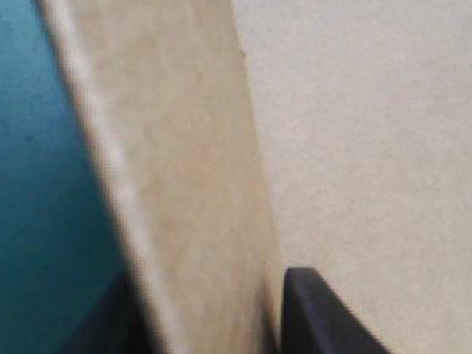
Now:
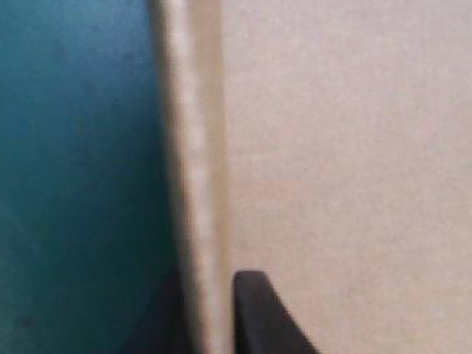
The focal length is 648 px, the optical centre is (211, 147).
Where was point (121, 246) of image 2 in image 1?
[40, 255]
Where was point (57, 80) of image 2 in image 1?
out of view
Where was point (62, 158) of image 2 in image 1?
out of view
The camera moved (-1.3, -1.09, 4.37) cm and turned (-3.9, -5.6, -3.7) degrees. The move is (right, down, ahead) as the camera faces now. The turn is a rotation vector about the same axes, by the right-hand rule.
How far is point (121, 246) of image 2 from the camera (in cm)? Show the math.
Same point in image 1: (40, 255)
Lens distortion: small
Without the rotation = (40, 255) rotated by (3.9, 5.6, 3.7) degrees = (102, 199)
Disparity in y = 199 - 246 = -47 px
Pixels from centre = 199 - 147 = 52 px
Depth = (focal length · move down - pixels from centre · move ahead) / disparity = (648 · (-1.09) - 52 · 4.37) / (-47) = (-706.32 - 227.24) / (-47) = -933.56 / (-47) = 19.9 cm
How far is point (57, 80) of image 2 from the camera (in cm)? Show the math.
Same point in image 1: out of view, so can't triangulate
Estimated depth ≈ 19.2 cm
